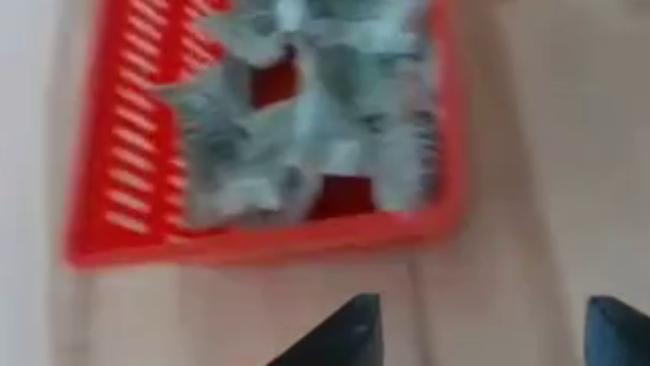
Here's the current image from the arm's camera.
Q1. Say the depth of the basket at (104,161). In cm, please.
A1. 20.9 cm

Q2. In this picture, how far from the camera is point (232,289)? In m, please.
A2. 0.232 m

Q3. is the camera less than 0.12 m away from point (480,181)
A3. No

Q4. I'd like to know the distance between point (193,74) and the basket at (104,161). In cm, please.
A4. 5.5 cm

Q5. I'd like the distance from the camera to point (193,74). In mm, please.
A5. 249 mm

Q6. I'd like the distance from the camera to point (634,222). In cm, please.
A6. 19.0 cm

